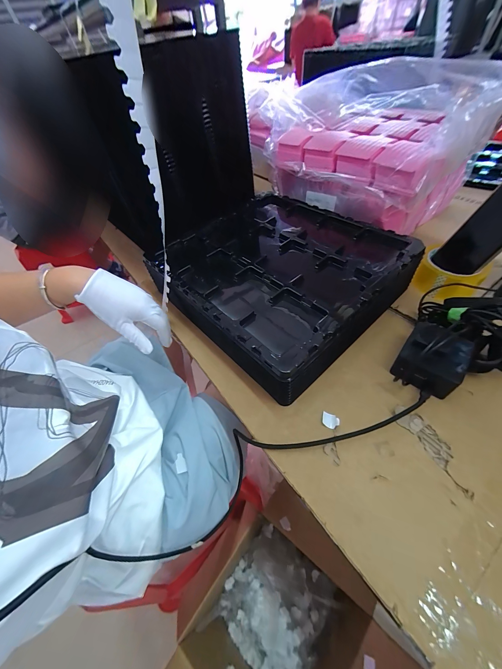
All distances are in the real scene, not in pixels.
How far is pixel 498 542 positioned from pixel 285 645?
2.130ft

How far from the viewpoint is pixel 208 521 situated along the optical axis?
0.377 metres

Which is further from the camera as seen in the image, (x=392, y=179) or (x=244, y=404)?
(x=392, y=179)

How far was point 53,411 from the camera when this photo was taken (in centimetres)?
24.4

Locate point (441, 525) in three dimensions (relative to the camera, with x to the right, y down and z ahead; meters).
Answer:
(0.193, 0.193, 0.250)

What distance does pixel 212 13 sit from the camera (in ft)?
4.589

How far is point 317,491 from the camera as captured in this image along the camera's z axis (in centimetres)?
27.6

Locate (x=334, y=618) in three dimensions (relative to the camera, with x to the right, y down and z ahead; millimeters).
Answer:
(196, 664, 577)

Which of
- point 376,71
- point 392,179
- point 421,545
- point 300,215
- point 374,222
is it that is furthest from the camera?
point 376,71

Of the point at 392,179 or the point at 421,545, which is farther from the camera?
the point at 392,179

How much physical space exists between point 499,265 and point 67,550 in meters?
0.760

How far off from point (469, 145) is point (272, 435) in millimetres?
685

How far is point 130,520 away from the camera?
0.330 m

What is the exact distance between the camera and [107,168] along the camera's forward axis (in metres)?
0.496

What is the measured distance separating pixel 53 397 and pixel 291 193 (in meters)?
0.643

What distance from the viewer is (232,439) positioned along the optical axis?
425 millimetres

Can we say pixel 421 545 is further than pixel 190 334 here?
No

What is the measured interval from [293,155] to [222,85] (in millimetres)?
271

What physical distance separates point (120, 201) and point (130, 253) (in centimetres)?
15.0

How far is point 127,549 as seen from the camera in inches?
12.51

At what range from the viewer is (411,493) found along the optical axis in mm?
268

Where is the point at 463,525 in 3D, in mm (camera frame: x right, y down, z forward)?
(215, 193, 250)

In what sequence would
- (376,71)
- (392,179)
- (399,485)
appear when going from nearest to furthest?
(399,485) < (392,179) < (376,71)
